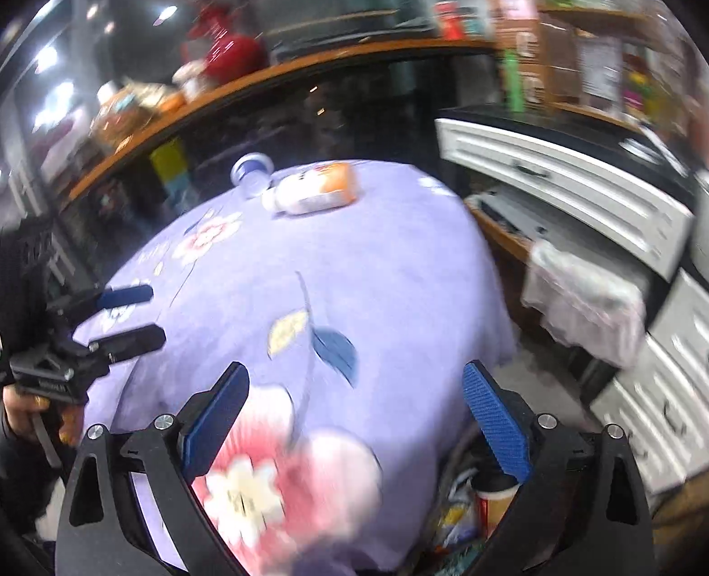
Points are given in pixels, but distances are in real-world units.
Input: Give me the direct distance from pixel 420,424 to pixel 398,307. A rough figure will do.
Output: 10 cm
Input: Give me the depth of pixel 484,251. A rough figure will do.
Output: 25 cm
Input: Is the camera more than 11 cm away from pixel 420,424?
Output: Yes
